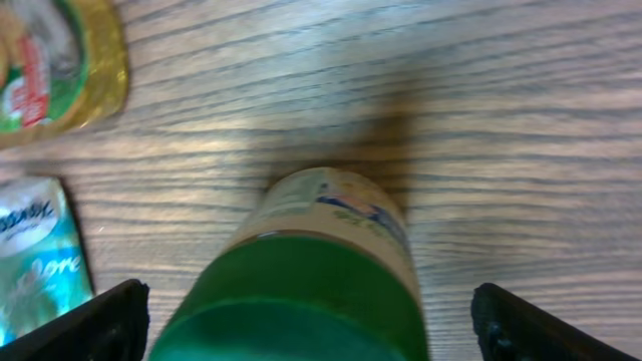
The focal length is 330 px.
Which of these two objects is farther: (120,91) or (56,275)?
(56,275)

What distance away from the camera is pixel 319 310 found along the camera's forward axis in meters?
0.064

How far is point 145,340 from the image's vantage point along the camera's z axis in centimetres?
9.5

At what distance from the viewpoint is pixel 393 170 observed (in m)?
0.134

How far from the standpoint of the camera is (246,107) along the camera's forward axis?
0.440 ft

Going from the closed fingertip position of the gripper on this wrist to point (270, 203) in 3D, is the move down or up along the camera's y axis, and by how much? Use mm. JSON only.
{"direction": "up", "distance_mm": 27}

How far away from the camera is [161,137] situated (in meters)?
0.144

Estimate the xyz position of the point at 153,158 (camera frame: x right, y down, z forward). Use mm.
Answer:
(-75, -9, 148)

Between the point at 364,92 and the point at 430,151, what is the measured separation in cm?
3.5

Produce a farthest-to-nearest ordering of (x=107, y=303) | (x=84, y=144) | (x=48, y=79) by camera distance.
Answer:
(x=84, y=144)
(x=48, y=79)
(x=107, y=303)

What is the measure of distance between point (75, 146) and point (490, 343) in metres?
0.183

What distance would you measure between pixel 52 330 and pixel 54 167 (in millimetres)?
124

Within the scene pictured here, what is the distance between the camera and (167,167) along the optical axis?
14.8 cm

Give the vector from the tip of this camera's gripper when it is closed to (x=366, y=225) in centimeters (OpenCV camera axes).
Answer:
(1.5, -2.1, 0.2)

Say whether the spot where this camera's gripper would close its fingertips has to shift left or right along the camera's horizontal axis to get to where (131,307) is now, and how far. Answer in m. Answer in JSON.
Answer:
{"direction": "left", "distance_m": 0.050}

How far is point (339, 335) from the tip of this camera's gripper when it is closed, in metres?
0.032

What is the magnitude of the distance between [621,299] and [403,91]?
0.130m

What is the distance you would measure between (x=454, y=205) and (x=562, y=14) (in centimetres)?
7.6

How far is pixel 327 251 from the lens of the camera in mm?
80

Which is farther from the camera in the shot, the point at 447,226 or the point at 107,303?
the point at 447,226

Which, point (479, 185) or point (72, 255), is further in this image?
point (72, 255)

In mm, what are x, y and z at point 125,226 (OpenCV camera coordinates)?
(-97, 24, 163)

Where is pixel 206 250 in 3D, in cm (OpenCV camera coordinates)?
(-5.5, 3.5, 16.0)

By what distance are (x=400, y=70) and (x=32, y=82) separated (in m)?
0.121

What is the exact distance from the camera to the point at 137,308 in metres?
0.090

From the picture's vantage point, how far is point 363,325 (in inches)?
2.53

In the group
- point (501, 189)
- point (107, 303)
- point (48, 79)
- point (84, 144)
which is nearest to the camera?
point (107, 303)
